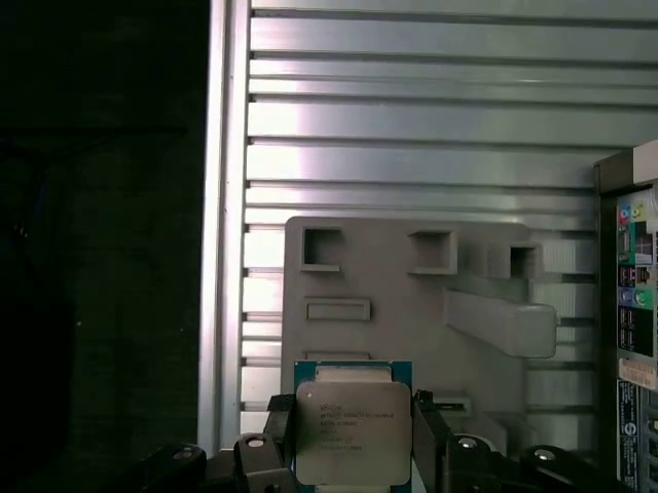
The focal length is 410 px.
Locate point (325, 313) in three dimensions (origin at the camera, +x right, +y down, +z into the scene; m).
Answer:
(-0.001, 0.054, 0.349)

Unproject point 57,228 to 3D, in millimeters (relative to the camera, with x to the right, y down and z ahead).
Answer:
(-795, -65, 1190)

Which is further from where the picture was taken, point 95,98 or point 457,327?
point 95,98

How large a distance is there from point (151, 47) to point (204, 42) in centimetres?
15.7

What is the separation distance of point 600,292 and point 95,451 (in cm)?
132.9

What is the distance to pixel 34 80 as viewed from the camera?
3.948 feet

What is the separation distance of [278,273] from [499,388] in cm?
22.2

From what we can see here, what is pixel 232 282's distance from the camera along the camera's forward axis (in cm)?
36.7

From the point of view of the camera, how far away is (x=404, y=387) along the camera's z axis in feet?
0.494

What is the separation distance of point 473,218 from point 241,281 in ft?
0.716

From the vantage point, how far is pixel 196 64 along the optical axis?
3.975ft

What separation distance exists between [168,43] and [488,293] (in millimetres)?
1240

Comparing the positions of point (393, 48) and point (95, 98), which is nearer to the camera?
point (393, 48)

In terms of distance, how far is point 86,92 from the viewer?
3.940 feet

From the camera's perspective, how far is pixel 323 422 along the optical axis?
150 millimetres

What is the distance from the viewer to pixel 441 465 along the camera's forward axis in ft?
0.372

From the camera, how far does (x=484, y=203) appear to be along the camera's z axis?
0.371 meters

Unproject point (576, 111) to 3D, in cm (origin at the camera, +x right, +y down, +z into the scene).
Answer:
(23.1, -12.9, 37.4)

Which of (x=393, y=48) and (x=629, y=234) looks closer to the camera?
(x=629, y=234)

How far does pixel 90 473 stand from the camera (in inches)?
45.53

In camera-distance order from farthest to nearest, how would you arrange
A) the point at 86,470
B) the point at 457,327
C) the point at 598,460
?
the point at 86,470
the point at 598,460
the point at 457,327

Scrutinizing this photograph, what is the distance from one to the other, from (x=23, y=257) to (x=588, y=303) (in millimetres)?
1331

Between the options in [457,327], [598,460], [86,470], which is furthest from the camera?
[86,470]
